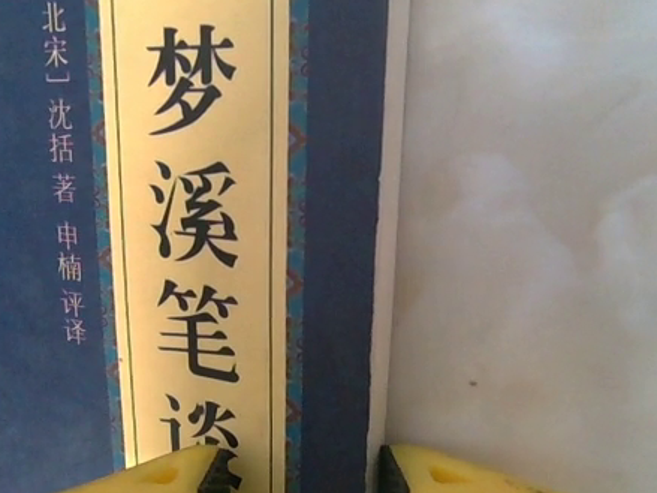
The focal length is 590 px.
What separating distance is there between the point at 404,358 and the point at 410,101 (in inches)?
1.50

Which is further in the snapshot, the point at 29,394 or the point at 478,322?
the point at 29,394

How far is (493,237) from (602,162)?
0.055 ft

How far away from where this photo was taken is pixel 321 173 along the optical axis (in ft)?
0.261

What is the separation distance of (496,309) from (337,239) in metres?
0.025

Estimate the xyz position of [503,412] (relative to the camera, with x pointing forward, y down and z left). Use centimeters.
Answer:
(8.7, 2.4, -2.6)

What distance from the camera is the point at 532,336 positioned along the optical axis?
0.275 feet

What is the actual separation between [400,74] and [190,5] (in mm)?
31

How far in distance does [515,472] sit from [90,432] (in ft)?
0.237

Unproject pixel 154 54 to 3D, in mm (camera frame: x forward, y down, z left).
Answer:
(84, -28, 25)

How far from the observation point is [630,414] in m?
0.082

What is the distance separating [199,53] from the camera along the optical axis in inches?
3.22

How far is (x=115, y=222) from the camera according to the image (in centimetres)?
9.2

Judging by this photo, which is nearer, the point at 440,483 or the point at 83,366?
the point at 440,483

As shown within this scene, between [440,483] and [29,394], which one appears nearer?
[440,483]

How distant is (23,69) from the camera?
0.094 meters

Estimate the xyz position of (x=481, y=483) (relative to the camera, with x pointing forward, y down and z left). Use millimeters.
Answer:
(76, 30, -20)

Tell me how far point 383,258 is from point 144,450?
5.4cm

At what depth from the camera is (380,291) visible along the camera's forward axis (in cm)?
8.3

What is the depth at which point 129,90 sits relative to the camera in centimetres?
8.7

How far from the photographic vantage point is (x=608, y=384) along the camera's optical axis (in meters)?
0.082
